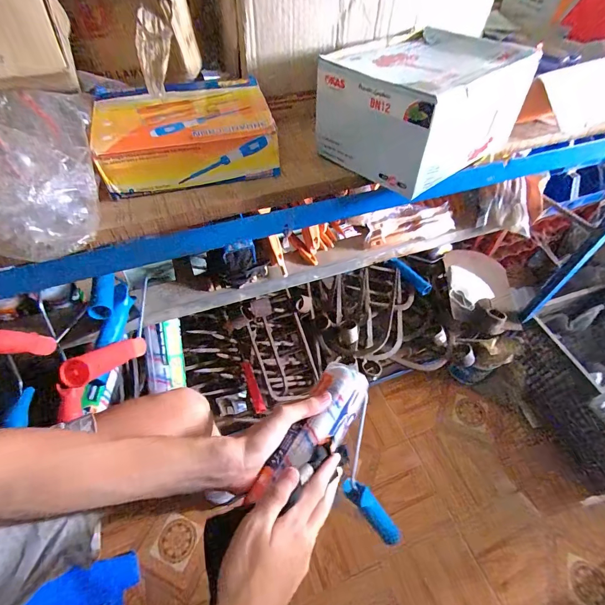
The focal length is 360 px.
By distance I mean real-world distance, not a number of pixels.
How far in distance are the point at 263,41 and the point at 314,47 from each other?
6.4cm

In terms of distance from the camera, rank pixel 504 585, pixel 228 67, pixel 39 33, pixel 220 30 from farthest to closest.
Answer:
1. pixel 504 585
2. pixel 228 67
3. pixel 220 30
4. pixel 39 33

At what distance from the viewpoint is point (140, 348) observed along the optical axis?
513 millimetres

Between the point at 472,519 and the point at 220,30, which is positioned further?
the point at 472,519

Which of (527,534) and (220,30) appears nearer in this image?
(220,30)

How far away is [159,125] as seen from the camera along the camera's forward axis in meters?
0.359

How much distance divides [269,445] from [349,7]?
517 mm

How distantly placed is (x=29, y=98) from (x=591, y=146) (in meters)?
0.657

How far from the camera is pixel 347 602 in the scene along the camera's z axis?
75.3 cm

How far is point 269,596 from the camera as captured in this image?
295 mm

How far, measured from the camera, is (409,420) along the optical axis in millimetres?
976

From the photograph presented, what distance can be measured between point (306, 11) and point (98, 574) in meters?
0.915

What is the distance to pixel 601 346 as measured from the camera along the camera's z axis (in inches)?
38.73

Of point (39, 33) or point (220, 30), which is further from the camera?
point (220, 30)

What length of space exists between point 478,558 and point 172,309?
854 millimetres

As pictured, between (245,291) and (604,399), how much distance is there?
2.823 ft

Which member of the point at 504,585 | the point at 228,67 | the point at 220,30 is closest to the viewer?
the point at 220,30

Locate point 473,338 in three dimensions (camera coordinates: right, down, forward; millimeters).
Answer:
(446, 93, 932)

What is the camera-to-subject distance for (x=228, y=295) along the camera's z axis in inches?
24.14

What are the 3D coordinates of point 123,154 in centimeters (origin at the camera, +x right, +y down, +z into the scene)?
(-17.2, -14.2, 34.0)

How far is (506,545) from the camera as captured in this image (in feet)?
2.717

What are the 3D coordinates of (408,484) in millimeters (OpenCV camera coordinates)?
(263, 452, 895)

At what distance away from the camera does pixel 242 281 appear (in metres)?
0.608
